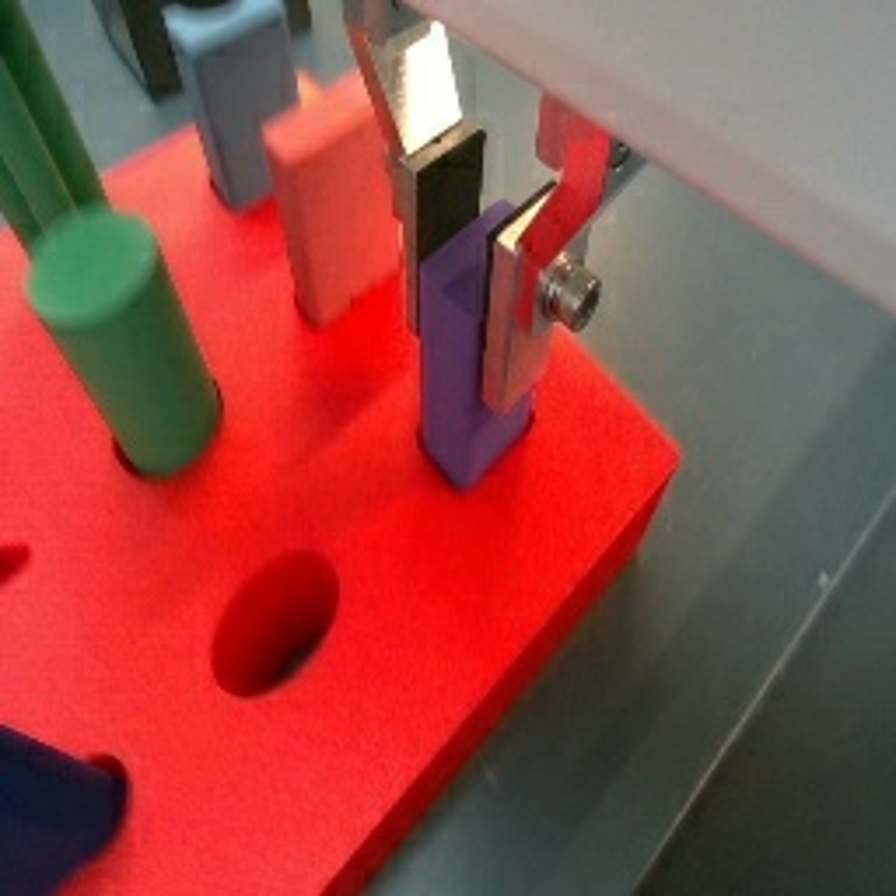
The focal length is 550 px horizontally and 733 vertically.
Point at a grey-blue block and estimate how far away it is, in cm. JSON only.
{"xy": [239, 89], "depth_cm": 21.0}
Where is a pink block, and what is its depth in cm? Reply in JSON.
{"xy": [323, 211], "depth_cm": 18.4}
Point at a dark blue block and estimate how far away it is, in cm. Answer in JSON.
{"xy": [43, 806], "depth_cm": 11.1}
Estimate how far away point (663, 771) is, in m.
0.181
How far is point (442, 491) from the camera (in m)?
0.174
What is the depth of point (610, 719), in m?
0.188
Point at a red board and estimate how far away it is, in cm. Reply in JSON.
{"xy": [530, 614], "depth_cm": 15.7}
